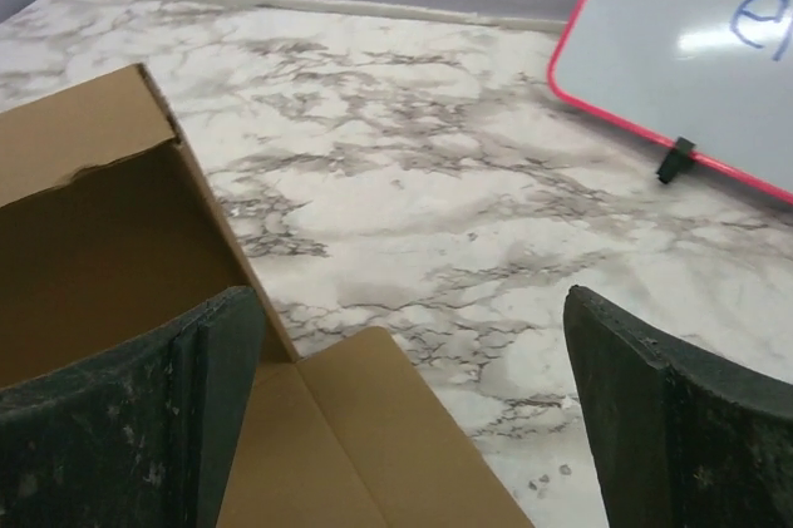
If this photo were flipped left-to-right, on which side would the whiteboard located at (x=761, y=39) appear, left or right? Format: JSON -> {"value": "left"}
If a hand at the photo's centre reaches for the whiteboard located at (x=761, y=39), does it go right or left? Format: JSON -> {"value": "right"}
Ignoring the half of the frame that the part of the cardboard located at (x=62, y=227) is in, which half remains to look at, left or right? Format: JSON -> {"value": "right"}
